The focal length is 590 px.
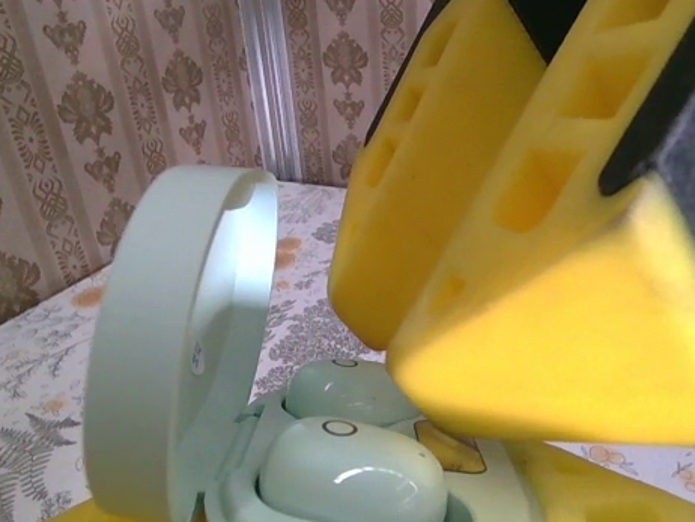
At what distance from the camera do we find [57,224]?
60.2 cm

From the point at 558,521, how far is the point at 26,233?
2.008 feet

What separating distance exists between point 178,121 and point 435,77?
67.5 centimetres

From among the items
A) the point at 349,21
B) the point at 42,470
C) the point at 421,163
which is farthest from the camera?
the point at 349,21

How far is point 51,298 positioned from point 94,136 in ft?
0.574

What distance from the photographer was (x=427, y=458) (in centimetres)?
6.6

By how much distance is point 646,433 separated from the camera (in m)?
0.060

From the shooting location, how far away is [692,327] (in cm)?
5.1

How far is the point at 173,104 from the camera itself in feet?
2.333

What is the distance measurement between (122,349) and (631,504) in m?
0.058

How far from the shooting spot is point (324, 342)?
1.565 feet

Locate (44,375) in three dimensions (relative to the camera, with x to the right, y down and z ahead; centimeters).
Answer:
(-24.1, 9.1, 46.9)

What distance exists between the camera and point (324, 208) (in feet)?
2.421

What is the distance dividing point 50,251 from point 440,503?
61.9 centimetres

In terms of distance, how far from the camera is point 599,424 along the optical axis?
62 millimetres

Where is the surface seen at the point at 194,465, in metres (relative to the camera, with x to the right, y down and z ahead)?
(-0.017, 0.023, 0.065)

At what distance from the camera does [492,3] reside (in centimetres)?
9.7

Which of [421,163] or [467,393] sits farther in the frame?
[421,163]

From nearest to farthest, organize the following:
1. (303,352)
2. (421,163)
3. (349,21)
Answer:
(421,163)
(303,352)
(349,21)

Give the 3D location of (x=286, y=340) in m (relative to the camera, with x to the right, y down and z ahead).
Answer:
(-0.050, 0.066, 0.483)

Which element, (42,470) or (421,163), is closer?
(421,163)

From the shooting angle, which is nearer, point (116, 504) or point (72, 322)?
point (116, 504)

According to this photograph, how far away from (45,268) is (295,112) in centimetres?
41.0
